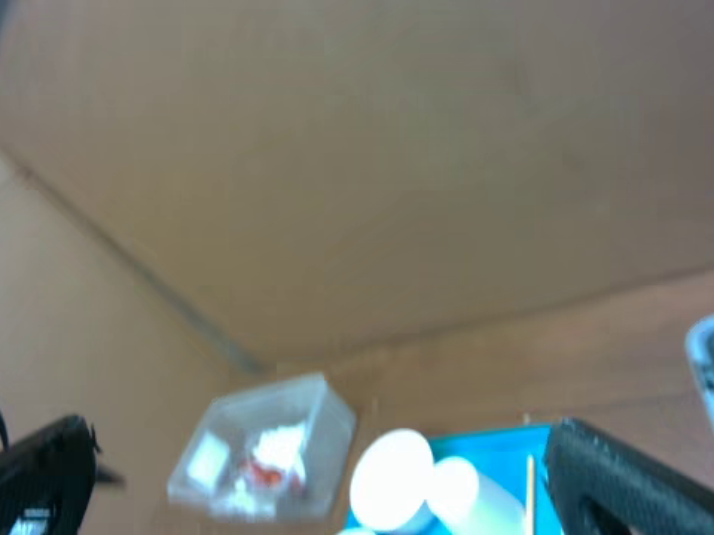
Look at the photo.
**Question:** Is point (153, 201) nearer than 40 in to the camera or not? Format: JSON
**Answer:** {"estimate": true}

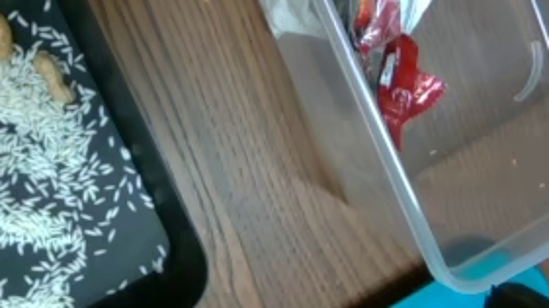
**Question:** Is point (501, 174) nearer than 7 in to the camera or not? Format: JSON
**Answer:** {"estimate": false}

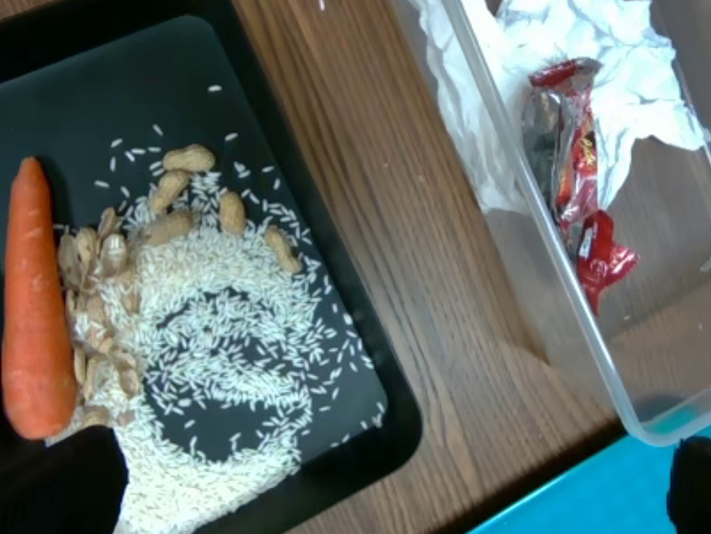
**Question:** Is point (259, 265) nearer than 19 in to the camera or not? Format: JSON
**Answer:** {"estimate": true}

